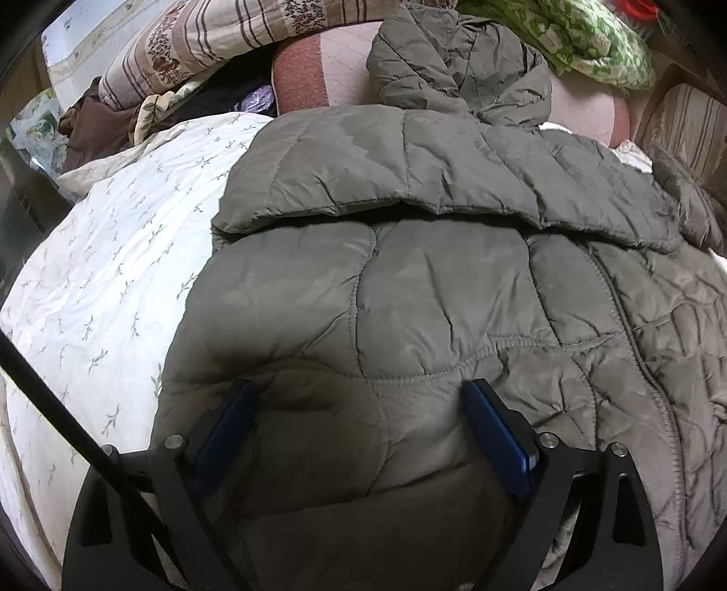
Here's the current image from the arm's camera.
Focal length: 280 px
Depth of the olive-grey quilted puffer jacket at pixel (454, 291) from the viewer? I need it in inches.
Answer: Somewhere near 4.7 in.
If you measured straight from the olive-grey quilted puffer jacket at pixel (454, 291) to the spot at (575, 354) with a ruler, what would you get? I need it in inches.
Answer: I get 2.6 in.
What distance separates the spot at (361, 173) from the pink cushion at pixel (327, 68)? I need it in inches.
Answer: ~15.5 in
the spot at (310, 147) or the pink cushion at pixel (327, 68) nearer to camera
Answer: The spot at (310, 147) is nearer.
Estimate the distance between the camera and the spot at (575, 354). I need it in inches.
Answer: About 3.8 in from the camera.
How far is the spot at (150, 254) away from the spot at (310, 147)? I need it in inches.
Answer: I get 7.1 in.
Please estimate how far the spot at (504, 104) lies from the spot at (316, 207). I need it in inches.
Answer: Estimated: 13.0 in.
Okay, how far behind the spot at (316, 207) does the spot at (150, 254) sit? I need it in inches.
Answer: Looks like 2.6 in.
